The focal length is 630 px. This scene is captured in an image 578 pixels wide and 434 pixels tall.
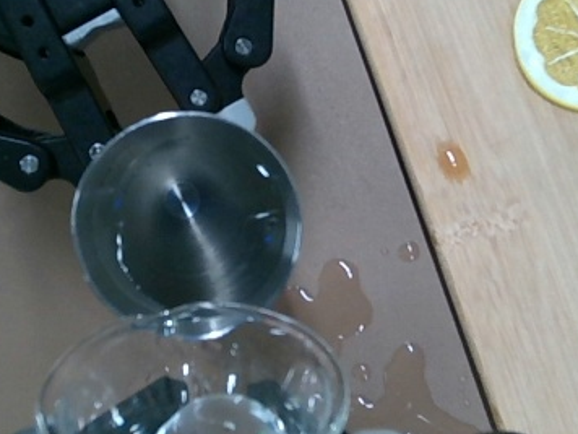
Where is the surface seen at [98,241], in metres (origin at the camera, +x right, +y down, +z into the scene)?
(-0.041, 0.005, 0.135)

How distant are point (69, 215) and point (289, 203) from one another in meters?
0.186

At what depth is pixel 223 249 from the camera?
0.148m

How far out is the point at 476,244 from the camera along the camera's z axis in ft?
0.791

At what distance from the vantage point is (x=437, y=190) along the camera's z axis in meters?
0.245

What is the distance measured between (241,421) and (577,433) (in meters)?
0.152

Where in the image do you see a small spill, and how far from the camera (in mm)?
(346, 304), 265 mm

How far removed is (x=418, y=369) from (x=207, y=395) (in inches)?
5.46

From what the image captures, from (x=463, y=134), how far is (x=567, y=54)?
0.049 m

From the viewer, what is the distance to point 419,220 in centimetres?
26.4

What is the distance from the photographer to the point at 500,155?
0.242 meters

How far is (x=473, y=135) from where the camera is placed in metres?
0.244

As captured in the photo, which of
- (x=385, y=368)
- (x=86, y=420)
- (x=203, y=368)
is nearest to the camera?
(x=86, y=420)

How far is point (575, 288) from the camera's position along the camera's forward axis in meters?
0.234

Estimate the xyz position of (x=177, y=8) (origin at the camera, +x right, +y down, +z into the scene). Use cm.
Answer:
(-5.3, -9.8, 28.9)

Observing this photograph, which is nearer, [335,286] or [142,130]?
[142,130]

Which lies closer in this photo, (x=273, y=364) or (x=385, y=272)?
(x=273, y=364)

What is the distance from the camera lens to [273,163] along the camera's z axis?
13.2 cm
